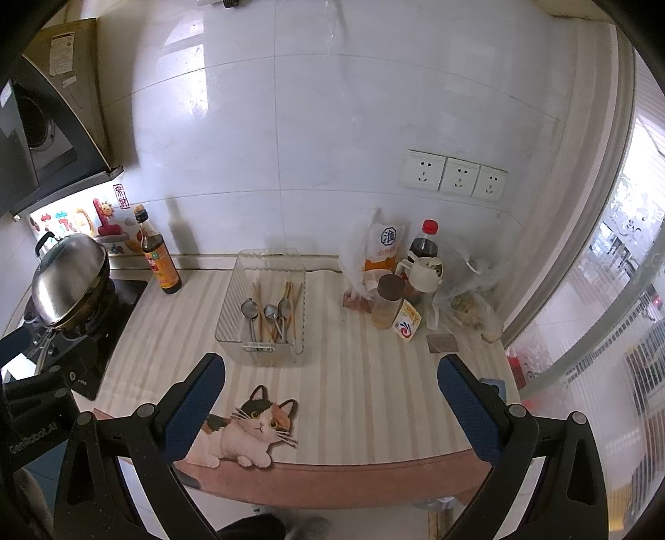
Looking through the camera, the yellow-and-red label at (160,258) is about 52.9 centimeters away.
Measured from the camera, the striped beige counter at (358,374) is 48.6 centimeters away.
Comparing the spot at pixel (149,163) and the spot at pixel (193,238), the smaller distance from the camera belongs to the spot at pixel (149,163).
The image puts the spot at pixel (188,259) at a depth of 65.8 centimeters.
